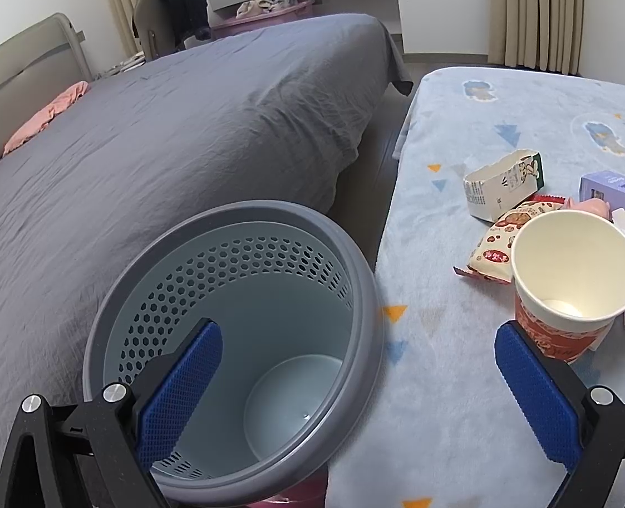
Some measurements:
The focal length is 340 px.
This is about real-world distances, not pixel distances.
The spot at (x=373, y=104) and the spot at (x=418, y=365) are 907 millimeters apart.
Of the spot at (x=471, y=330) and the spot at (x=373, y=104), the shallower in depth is the spot at (x=471, y=330).
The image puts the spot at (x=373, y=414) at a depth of 188 millimeters.
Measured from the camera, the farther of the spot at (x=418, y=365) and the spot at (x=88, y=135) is the spot at (x=88, y=135).
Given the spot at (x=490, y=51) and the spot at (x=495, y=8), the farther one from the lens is the spot at (x=490, y=51).
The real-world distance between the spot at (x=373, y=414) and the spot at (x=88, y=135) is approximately 918 millimeters.
